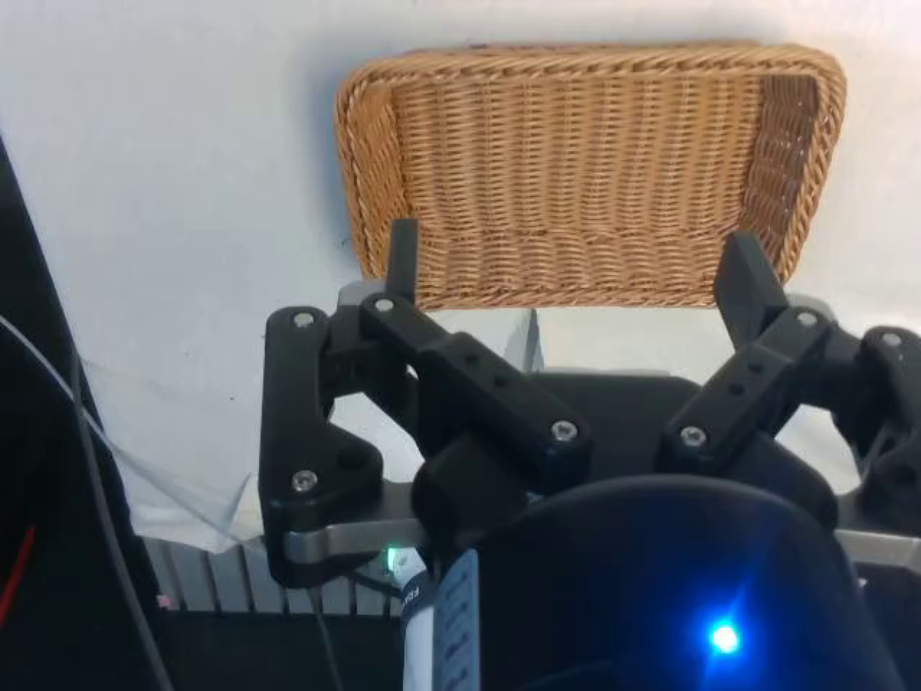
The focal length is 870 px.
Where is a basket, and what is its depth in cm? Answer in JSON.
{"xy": [590, 166], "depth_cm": 59.5}
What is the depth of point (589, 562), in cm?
10.9
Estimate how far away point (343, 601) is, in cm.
100.9
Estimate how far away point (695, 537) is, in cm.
10.9
